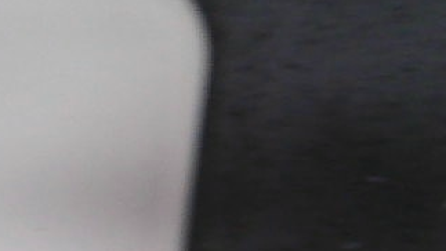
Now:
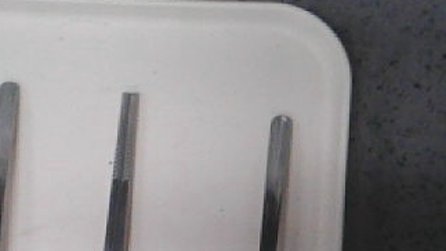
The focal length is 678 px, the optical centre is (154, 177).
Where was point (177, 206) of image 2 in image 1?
out of view
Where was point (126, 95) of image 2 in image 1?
out of view
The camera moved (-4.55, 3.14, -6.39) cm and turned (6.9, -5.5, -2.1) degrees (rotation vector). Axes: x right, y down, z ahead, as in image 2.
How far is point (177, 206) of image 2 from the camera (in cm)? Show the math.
In image 1: out of view, so can't triangulate
Depth ≈ 30.1 cm
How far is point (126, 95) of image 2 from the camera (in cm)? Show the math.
In image 1: out of view, so can't triangulate
Depth ≈ 30.7 cm
